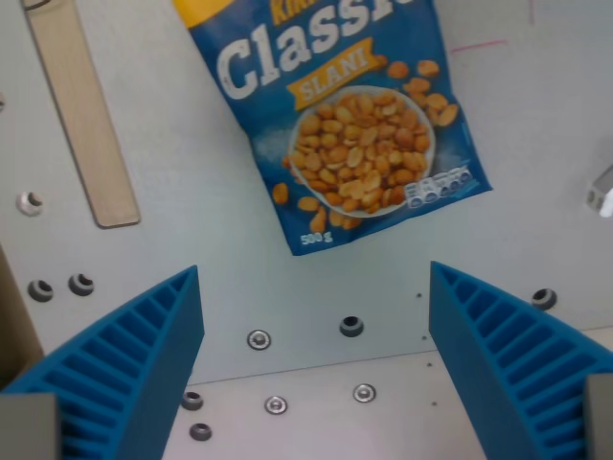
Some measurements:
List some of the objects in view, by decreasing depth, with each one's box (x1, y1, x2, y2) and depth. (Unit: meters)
1. wooden strip: [27, 0, 140, 228]; 0.358 m
2. blue peanut bag: [174, 0, 490, 255]; 0.342 m

